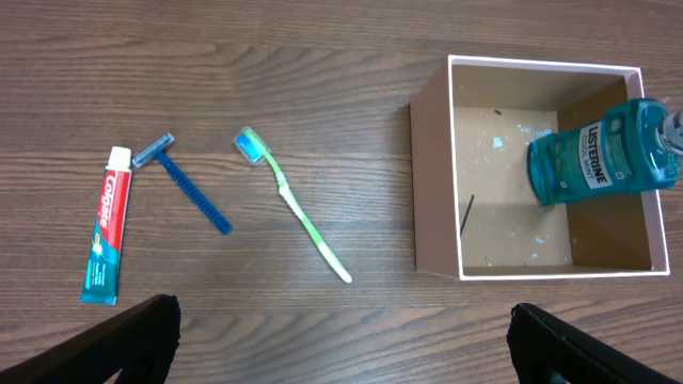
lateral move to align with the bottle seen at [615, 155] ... right by 23.0 cm
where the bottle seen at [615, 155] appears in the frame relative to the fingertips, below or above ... above
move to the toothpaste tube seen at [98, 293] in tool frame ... left by 22.1 cm; down by 14.8 cm; forward by 16.8 cm
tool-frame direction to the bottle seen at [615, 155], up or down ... down
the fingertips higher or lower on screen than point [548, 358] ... higher
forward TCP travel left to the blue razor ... 24.4 cm
